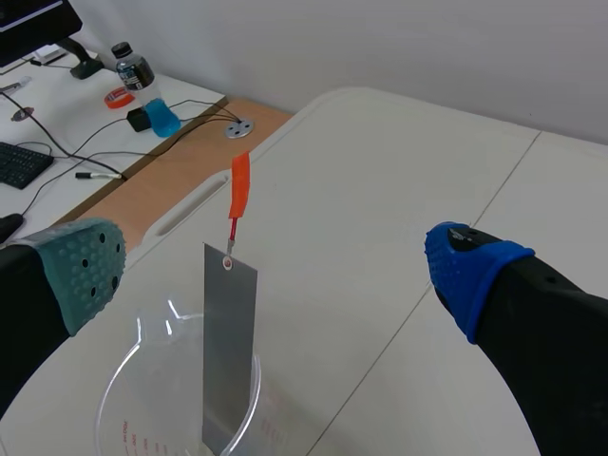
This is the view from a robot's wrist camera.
[request] what's the gap in depth from pixel (586, 156) to pixel (67, 206)
No need to be exact.
[reply] 482 mm
[request] Please determine whether pixel (581, 377) is closer to the camera than pixel (325, 151). True or false?
[reply] True
[request] Now find how far pixel (472, 332) is from pixel (67, 206). No need to be exact.
[reply] 954 mm
[request] Compute the depth of pixel (335, 185) in camera coordinates. No need to be exact.
[reply] 403 mm
[request] If you measured from the camera, would pixel (383, 218) or pixel (472, 332) be closer?
[reply] Pixel (472, 332)
